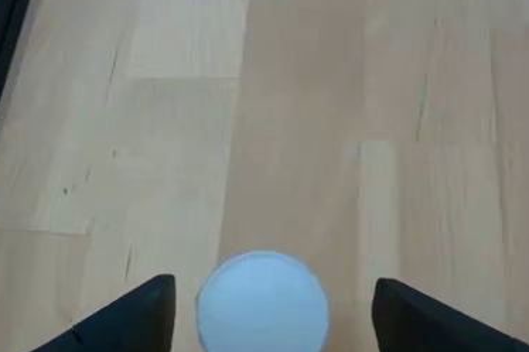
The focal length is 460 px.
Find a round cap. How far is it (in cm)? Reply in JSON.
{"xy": [262, 318], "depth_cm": 8.5}
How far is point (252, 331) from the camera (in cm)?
8.5
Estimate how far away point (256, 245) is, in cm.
15.7
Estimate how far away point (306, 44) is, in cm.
17.8
